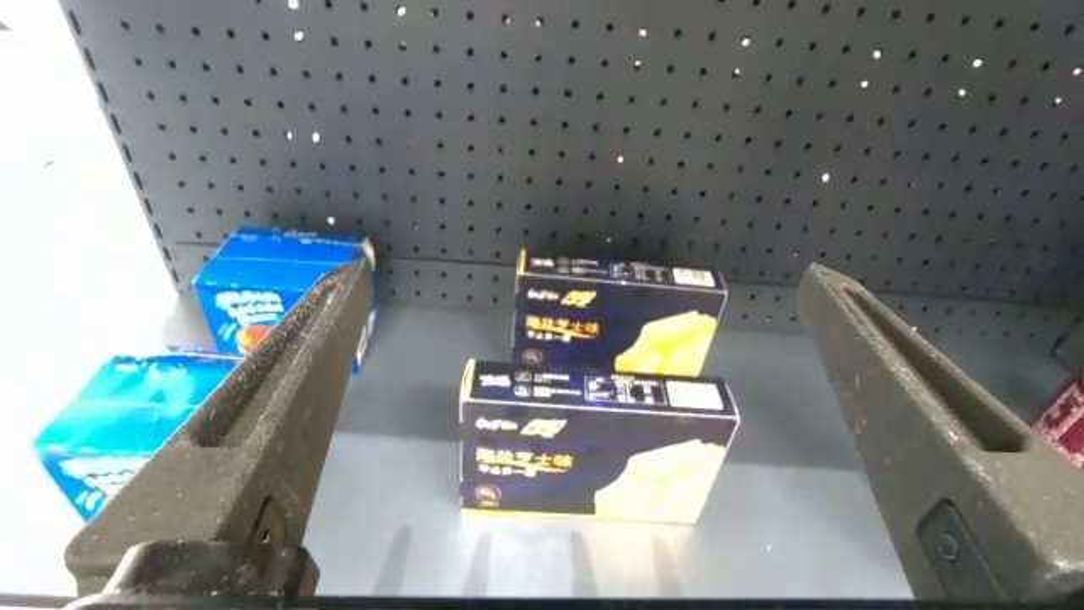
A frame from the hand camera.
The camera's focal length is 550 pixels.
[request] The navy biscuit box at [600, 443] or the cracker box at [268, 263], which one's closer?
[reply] navy biscuit box
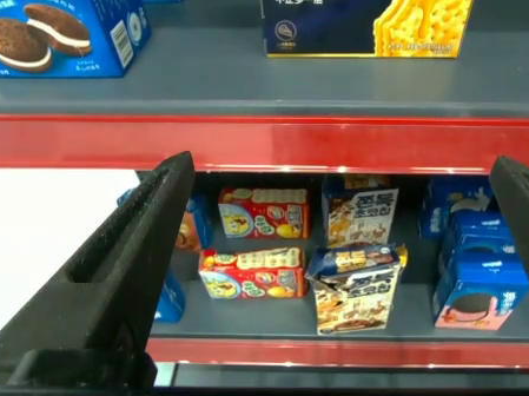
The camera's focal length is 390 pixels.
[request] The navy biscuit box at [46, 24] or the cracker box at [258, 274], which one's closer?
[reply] navy biscuit box
